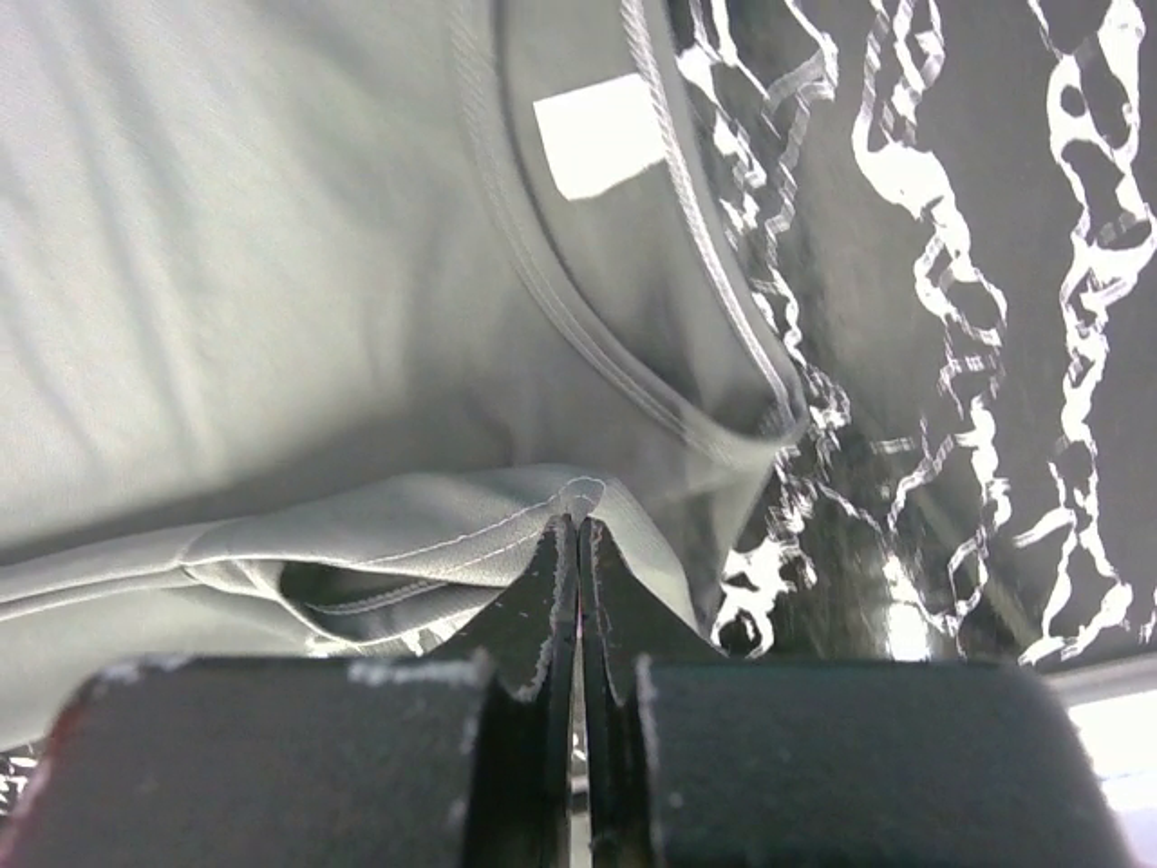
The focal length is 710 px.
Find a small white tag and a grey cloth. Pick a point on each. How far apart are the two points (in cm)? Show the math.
Small white tag: at (601, 131), depth ≈ 19.7 cm
Grey cloth: at (315, 320), depth ≈ 22.1 cm
Offset across the image ≈ 10.1 cm
Depth offset = 22.1 - 19.7 = 2.4 cm
Straight-line distance = √(offset across the image² + depth offset²) = √(10.1² + 2.4²) = 10.4 cm
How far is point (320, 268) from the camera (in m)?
0.212
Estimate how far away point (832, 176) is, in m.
0.206
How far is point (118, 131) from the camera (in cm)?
19.1
